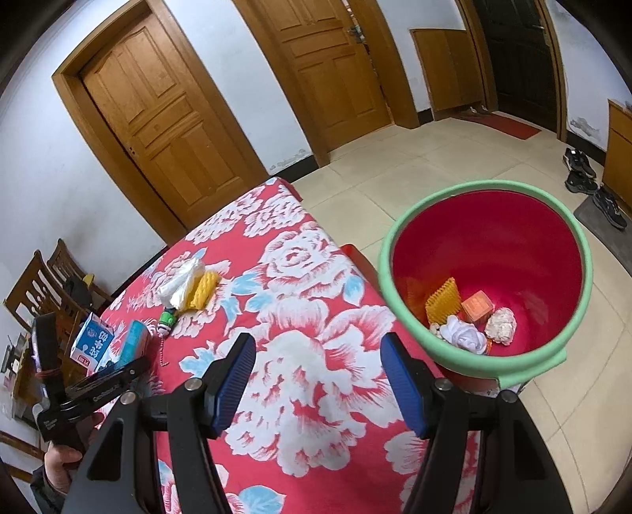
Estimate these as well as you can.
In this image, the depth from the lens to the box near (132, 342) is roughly 23.1cm.
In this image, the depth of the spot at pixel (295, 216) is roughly 31.3cm.
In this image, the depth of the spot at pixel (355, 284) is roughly 20.2cm.
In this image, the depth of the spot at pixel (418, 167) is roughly 125.6cm.
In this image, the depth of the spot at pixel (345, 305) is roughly 19.4cm.
